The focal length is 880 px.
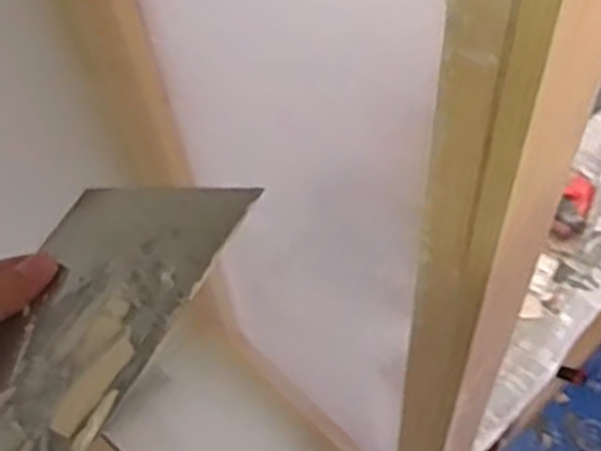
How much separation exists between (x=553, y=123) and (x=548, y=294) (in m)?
1.089

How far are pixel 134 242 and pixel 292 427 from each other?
3.650ft

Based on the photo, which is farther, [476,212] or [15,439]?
[476,212]

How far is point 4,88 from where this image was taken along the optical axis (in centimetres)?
101.7

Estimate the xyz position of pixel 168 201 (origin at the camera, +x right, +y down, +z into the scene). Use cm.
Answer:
(-5.6, -1.0, 38.3)

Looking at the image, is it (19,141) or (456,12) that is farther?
(19,141)

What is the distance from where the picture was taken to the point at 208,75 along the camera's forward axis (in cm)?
114.6

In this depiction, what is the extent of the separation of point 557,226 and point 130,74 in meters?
0.862

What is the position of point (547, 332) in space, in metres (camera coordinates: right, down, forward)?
(0.419, 0.182, 1.461)

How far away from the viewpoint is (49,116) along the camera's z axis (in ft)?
3.495

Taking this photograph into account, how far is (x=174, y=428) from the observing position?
1.445m

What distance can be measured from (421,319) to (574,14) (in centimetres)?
41.1

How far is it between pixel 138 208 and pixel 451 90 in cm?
19.7

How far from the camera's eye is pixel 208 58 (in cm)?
113.4

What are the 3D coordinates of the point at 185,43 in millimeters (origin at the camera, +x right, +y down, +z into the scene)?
(-144, -230, 1137)

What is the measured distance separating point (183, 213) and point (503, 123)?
7.28 inches

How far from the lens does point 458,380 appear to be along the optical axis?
0.745 m

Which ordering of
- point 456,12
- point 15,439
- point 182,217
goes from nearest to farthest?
point 15,439
point 182,217
point 456,12

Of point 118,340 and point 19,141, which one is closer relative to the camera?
point 118,340

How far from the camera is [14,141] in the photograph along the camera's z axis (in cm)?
104.0

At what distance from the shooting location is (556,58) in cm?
39.6

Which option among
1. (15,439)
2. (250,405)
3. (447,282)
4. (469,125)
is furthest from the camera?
(250,405)

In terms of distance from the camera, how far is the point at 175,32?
112.9cm
